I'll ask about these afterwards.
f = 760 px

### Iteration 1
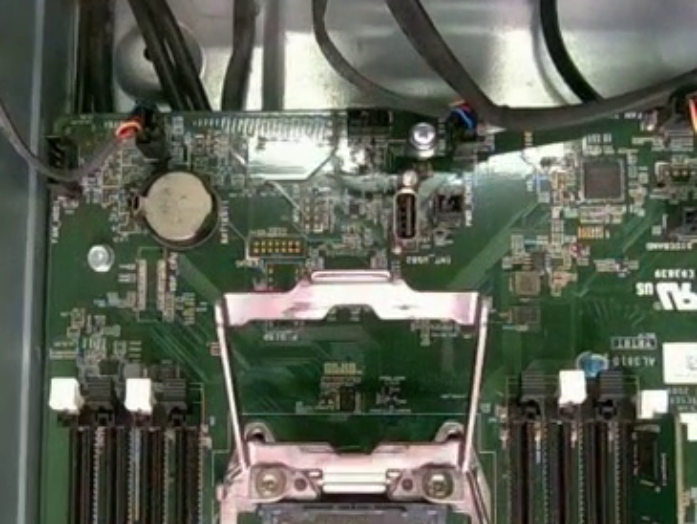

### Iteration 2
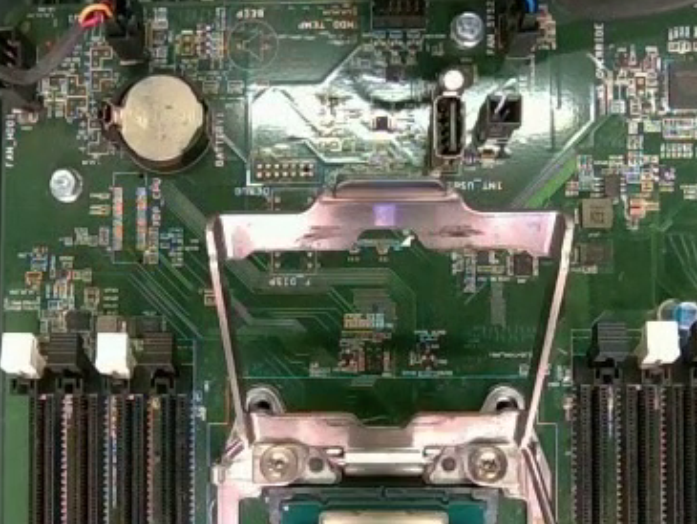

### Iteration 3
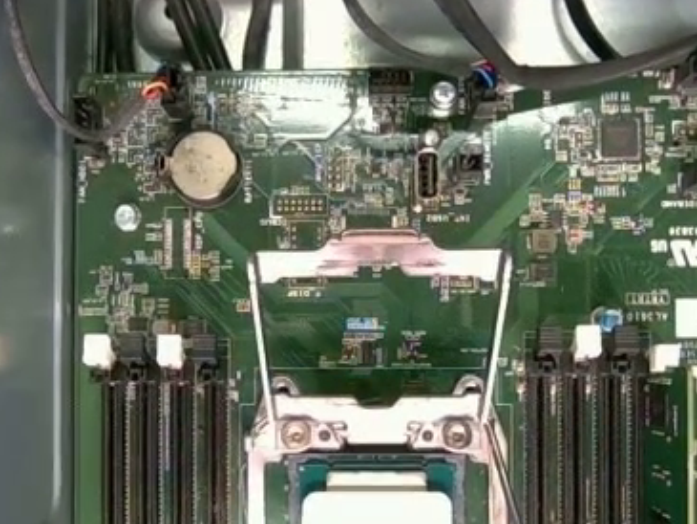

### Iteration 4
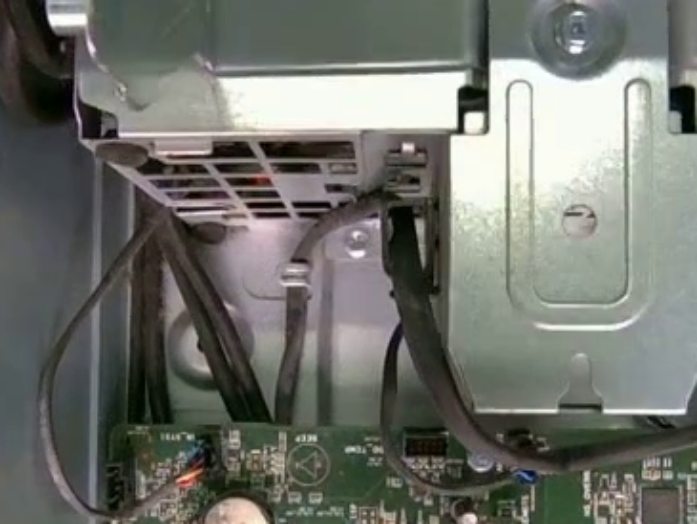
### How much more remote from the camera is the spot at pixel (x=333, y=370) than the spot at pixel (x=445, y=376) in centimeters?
8.9 cm

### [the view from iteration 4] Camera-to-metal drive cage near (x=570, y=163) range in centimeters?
14.3 cm

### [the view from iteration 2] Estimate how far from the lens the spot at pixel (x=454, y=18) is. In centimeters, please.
18.3 cm

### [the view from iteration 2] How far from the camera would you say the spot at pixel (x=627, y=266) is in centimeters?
17.5 cm

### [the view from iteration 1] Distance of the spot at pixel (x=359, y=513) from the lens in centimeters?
20.3 cm

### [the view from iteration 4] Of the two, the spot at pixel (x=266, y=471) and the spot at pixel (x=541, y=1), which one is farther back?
the spot at pixel (x=266, y=471)

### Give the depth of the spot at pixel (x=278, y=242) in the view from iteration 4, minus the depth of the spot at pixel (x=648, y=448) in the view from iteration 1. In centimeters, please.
5.1 cm

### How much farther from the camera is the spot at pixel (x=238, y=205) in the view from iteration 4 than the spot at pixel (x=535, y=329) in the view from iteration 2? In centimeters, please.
4.4 cm

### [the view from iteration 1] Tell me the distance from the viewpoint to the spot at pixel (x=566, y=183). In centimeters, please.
22.4 cm

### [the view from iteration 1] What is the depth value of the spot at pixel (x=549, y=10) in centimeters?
23.7 cm

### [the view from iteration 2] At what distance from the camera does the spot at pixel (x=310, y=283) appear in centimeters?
17.6 cm

